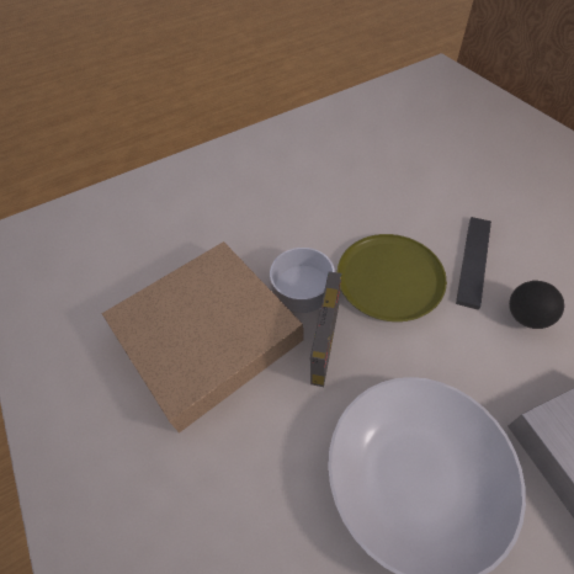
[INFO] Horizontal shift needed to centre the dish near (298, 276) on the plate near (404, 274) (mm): 116
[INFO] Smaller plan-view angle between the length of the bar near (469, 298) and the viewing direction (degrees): 25
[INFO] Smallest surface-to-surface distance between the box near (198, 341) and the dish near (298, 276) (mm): 7
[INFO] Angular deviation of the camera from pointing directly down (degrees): 35
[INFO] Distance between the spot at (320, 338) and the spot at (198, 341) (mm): 139
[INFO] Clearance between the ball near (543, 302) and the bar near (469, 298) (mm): 31
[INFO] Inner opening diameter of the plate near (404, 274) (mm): 136
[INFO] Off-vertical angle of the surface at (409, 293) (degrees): 90
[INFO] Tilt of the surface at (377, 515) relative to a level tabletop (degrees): 27
